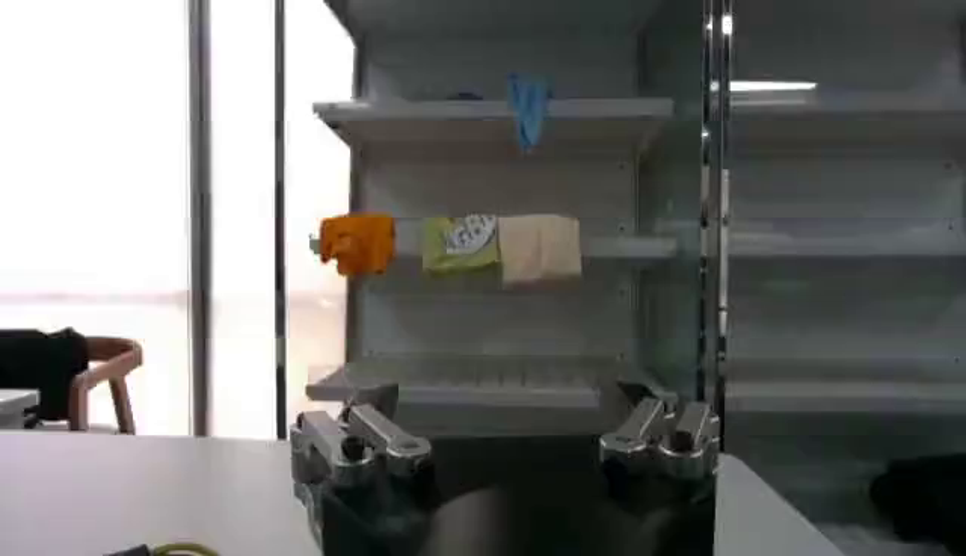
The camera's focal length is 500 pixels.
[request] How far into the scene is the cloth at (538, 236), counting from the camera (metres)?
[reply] 1.192 m
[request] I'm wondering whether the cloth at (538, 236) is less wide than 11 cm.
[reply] no
